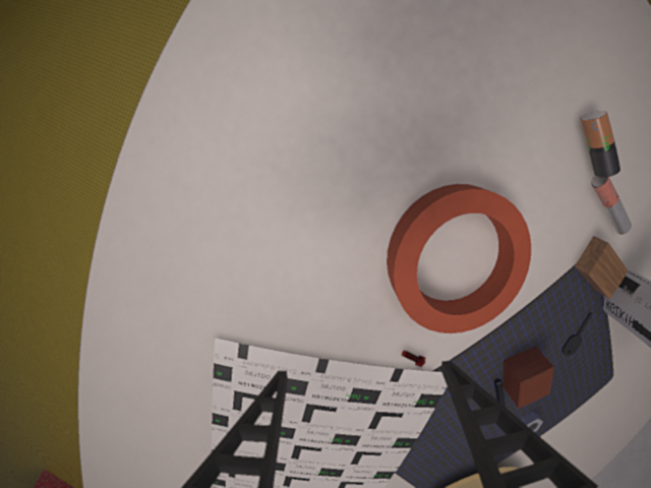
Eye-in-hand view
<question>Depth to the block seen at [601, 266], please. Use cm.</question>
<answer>21.9 cm</answer>
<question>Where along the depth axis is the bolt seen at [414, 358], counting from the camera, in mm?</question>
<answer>255 mm</answer>
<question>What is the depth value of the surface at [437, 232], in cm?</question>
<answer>22.9 cm</answer>
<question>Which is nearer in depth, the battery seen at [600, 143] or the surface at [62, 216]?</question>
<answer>the battery seen at [600, 143]</answer>
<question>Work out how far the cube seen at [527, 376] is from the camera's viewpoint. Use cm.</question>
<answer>23.6 cm</answer>
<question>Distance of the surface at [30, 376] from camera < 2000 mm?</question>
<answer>yes</answer>
